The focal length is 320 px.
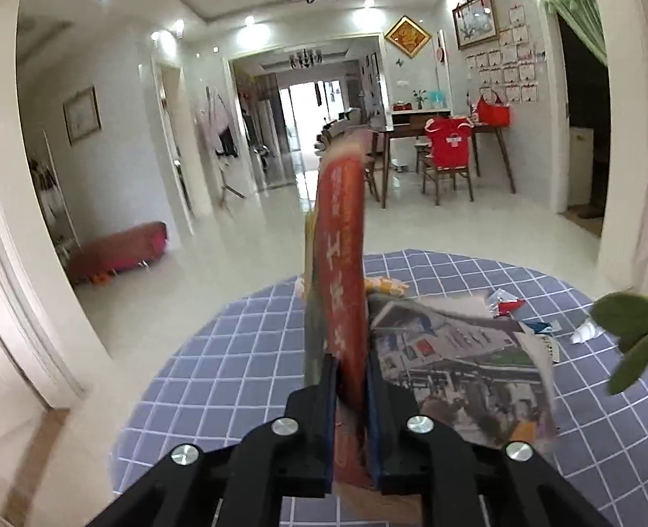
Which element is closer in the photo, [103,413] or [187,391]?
[187,391]

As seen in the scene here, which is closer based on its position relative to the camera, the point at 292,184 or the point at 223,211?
the point at 223,211

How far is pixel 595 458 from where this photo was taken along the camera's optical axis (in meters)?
0.14

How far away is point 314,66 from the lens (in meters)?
4.69

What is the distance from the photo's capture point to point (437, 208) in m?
2.71

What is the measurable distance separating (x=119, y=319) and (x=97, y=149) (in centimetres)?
177.9

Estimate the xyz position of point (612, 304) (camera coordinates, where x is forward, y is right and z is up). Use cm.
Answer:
(13.7, 17.6, -2.2)

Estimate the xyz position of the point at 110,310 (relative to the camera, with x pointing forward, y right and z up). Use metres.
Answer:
(2.111, -1.686, -0.339)

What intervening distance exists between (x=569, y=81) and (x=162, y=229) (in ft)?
12.69

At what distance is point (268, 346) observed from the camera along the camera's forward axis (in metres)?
0.35

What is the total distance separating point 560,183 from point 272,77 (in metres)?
4.51

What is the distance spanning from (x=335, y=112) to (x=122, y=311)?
447.2cm

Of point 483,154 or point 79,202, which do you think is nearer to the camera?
point 79,202

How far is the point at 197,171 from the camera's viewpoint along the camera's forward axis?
3.78m

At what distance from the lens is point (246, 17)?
3.17m

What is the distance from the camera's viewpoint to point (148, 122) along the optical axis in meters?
2.49

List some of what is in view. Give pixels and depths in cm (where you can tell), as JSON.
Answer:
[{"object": "printed newspaper sheet", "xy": [458, 377]}, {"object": "red cardboard packet", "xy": [343, 267], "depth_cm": 10.9}]

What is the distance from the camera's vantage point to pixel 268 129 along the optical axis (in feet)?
16.39
